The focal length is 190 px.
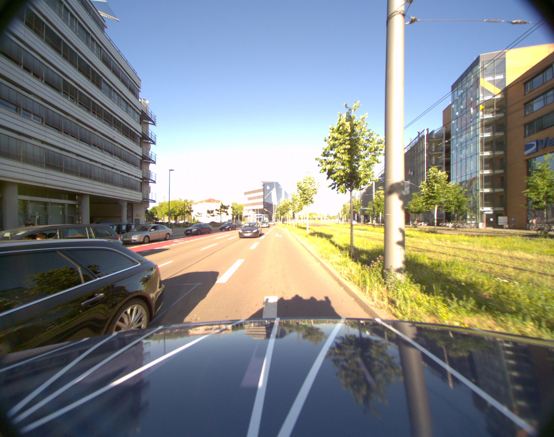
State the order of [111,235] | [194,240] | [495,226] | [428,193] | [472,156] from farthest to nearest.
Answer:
[472,156] > [495,226] > [428,193] > [194,240] > [111,235]

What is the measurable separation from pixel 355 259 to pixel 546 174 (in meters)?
26.8

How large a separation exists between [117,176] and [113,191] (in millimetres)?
1998

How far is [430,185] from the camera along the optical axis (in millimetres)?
19202

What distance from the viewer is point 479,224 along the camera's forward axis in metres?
33.1

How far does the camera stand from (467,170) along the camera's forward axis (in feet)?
119

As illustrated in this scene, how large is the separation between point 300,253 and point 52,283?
8612mm

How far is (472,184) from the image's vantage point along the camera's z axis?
114 feet

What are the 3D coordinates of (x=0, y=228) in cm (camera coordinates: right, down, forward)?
(-1908, 55, 1339)

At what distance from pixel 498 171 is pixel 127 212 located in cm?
5775

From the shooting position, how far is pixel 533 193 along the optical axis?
19.5 metres

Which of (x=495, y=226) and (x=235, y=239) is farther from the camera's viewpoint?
(x=495, y=226)

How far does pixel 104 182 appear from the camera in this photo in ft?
69.3

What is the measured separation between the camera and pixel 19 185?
1374cm

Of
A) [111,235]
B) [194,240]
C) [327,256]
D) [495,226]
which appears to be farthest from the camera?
[495,226]

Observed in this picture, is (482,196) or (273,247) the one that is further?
(482,196)

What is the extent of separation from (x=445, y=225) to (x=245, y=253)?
4674cm

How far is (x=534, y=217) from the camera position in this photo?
28.1 meters

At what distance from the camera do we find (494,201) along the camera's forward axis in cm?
3258

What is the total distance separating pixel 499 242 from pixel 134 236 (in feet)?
82.3

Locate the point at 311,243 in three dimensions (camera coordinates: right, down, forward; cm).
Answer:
(195, 137, 1147)

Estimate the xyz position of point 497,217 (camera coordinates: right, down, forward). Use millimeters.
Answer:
(36486, -597, 32279)
